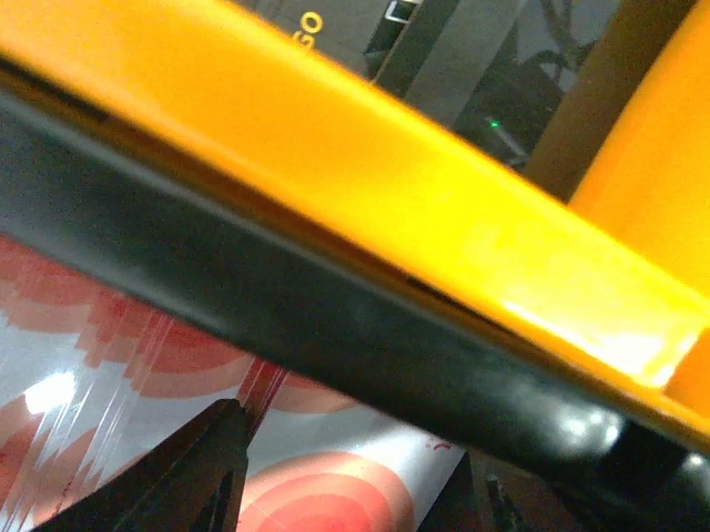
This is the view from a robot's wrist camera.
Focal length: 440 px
Operator: Taking depth into account, what's the distance between the surface at (418, 502) and the surface at (107, 355)? (Unit: cm)
Robot: 9.1
Operator: What's the straight distance from the surface at (176, 376) over to the surface at (287, 478)? (Unit: cm)
Robot: 4.1
Operator: camera to the surface at (418, 502) distance pls
(Unit: cm)
Robot: 12.1
Operator: Can you tell how far the surface at (287, 478) is from the camera? (Unit: cm)
Robot: 11.5
Operator: So is the surface at (131, 334) further from the camera than 5 centimeters, would you say?
Robot: Yep.
